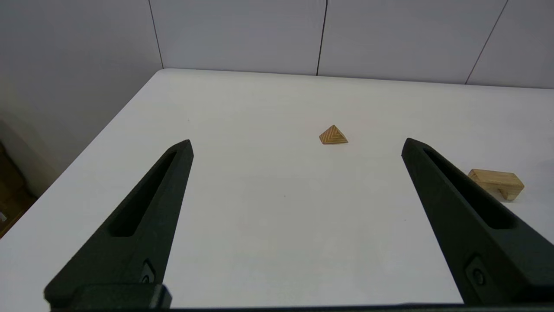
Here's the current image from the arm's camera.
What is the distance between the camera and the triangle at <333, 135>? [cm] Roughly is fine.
49 centimetres

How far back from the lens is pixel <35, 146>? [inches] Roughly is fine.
35 inches

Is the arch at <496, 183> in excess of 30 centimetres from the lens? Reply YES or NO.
YES

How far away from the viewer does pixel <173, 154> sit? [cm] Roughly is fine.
11 centimetres

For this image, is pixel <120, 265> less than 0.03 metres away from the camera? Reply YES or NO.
NO

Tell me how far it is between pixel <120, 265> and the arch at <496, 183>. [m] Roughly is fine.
0.47 metres

